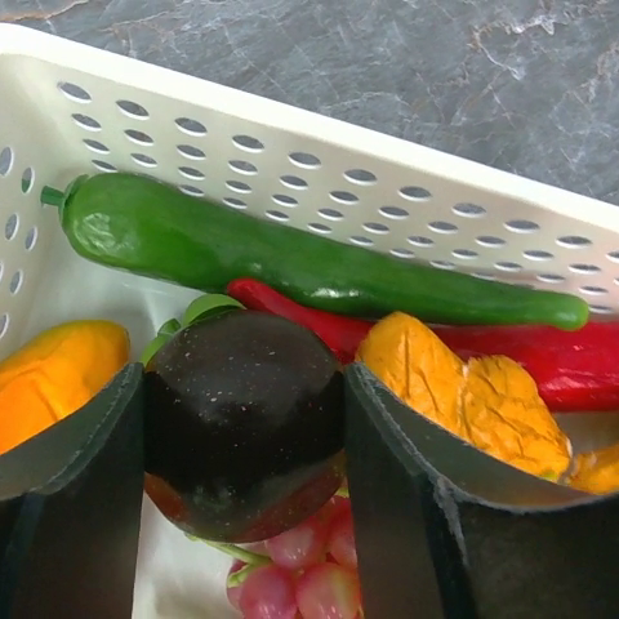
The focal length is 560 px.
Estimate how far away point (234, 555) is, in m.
0.182
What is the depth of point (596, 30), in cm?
23.0
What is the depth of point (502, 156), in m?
0.221
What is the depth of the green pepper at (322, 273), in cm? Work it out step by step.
Actual span: about 15.5 cm
Edge pixels: (41, 198), (509, 324)
Apparent span = sqrt((509 - 41)^2 + (324 - 198)^2) = 485 px
Depth = focal length * actual span / apparent span = 560 * 15.5 / 485 = 17.9 cm
